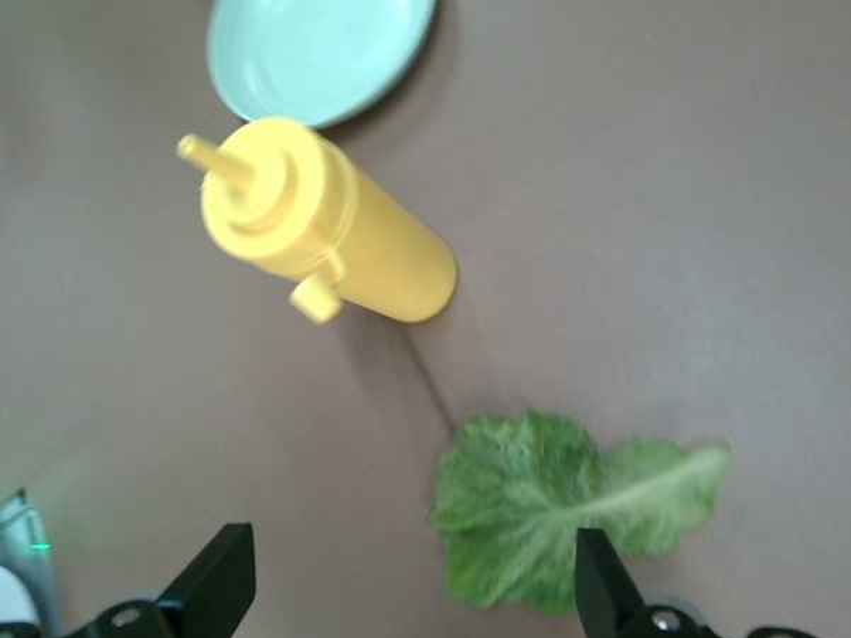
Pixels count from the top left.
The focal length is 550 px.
<question>Along the direction of approach, how far does the leaf at (567, 501) lie ahead of the tips, in meters? Number only.</question>
<answer>0.140</answer>
<question>Must the jaws be moved left so they line up with the leaf at (567, 501)?</question>
<answer>No</answer>
